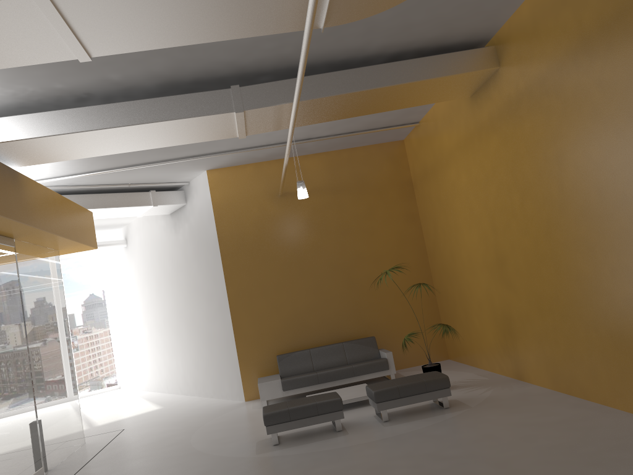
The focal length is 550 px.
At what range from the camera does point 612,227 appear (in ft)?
17.3

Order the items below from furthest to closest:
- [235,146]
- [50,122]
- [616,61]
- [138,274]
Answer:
[138,274] > [235,146] > [50,122] > [616,61]

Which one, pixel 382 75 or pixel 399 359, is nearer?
pixel 382 75

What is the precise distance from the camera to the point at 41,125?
6215 millimetres

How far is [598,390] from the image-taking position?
5.97 meters

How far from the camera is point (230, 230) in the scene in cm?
1066

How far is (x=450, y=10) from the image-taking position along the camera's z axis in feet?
19.7

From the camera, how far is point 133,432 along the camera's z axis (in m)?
9.31

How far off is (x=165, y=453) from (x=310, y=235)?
16.0 feet

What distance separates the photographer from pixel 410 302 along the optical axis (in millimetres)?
10839

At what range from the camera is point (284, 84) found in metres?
6.56

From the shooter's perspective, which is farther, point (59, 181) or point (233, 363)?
point (233, 363)

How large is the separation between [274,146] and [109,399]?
8.97 metres

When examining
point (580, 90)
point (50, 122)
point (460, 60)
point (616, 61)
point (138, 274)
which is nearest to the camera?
point (616, 61)

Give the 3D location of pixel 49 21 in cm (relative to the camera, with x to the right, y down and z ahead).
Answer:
(-198, -161, 408)

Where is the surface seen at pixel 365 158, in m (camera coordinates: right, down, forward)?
(1.00, -1.61, 11.11)

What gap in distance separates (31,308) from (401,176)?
278 inches

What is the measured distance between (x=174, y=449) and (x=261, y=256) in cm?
413

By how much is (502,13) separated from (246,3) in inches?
133

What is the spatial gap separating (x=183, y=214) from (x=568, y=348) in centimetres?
811

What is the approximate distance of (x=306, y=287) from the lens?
1067cm

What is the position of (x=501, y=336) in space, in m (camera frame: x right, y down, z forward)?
(2.77, 1.48, 8.19)

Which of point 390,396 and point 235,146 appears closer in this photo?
point 390,396
